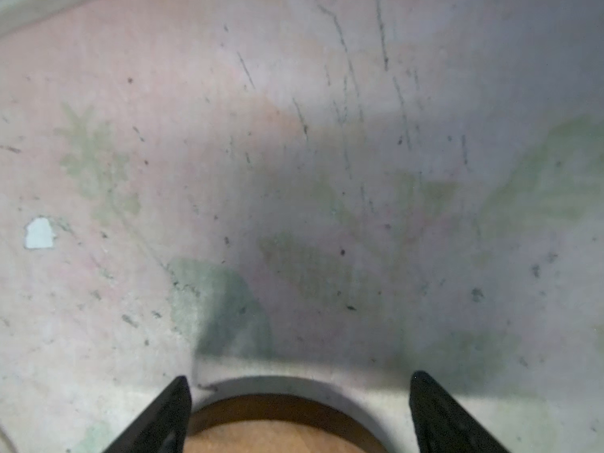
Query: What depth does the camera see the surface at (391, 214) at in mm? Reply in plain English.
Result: About 85 millimetres from the camera.
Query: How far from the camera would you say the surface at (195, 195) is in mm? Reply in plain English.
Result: I'd say 84 millimetres.
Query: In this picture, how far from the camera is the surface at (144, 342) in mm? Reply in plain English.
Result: Roughly 95 millimetres from the viewpoint.
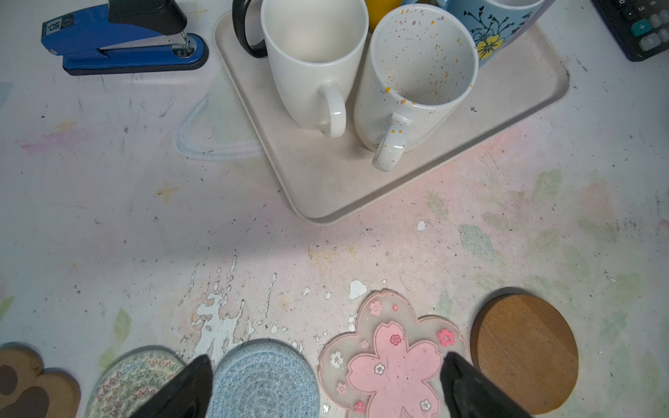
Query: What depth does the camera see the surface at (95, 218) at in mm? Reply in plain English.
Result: About 250 millimetres from the camera.
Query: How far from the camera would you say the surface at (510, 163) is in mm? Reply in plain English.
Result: I'd say 290 millimetres.
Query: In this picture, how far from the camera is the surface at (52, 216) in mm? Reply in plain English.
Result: Roughly 247 millimetres from the viewpoint.
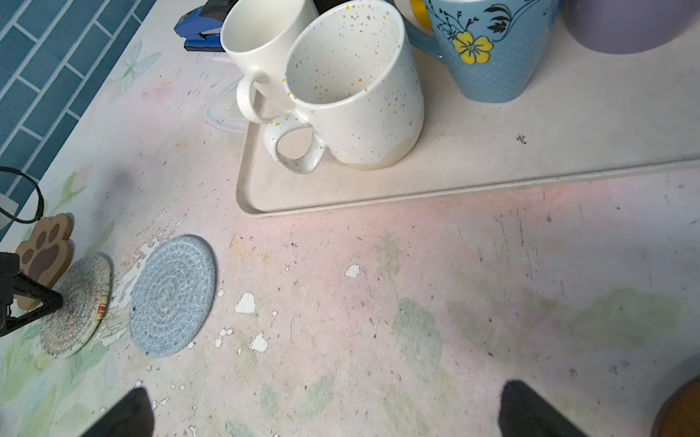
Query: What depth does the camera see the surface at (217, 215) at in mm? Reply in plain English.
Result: About 361 millimetres from the camera.
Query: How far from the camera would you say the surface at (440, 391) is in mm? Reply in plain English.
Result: I'd say 235 millimetres.
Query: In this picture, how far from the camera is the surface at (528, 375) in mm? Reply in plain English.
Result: Roughly 222 millimetres from the viewpoint.
